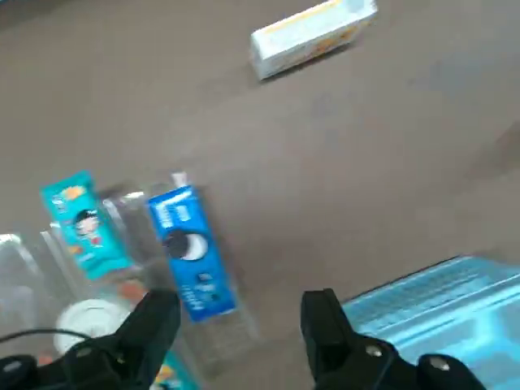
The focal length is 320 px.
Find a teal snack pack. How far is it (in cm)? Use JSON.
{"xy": [71, 202], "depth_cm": 35.8}
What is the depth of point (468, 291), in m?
0.38
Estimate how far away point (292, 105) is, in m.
0.49
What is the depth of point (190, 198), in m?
0.41
